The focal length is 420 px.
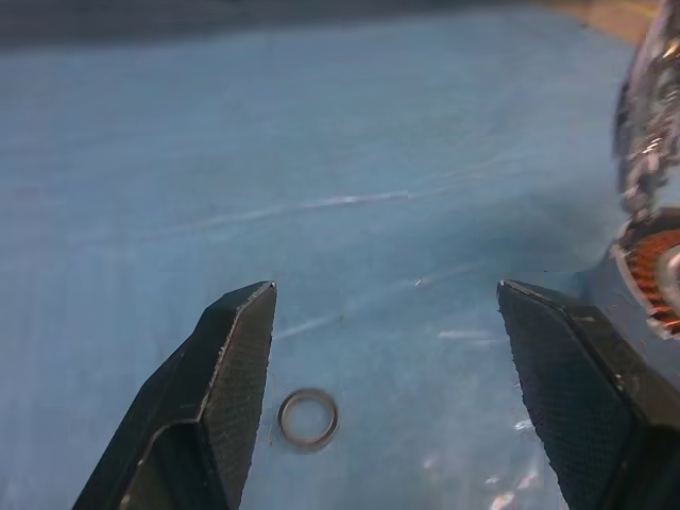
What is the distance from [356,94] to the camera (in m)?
0.311

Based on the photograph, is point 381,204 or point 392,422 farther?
point 381,204

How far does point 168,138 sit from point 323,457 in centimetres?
21.6

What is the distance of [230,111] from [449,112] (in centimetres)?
15.5

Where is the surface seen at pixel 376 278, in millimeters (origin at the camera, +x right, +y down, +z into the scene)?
(15, 10, 185)

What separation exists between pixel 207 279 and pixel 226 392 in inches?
4.64

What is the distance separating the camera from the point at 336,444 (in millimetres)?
134

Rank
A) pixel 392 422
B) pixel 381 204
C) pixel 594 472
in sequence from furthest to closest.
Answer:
pixel 381 204 > pixel 392 422 > pixel 594 472

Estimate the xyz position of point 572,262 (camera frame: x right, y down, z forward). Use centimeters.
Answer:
(10.9, 0.3, 19.6)

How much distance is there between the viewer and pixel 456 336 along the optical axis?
165 millimetres

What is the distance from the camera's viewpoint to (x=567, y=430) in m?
0.073

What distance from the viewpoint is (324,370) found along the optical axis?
0.152m

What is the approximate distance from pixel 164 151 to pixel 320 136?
9.6cm

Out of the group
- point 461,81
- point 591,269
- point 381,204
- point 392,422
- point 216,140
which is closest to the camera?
point 392,422

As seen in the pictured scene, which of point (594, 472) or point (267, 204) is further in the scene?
point (267, 204)

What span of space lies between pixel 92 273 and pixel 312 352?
4.13 inches

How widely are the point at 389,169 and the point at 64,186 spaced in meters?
0.181

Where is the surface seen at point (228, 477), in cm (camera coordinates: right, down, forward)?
(-1.9, 3.7, 6.8)

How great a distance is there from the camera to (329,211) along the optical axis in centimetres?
21.6

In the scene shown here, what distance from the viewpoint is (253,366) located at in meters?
0.086

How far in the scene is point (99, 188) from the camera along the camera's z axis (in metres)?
0.224

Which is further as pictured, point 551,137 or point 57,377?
point 551,137

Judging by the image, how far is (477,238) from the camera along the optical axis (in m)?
0.207
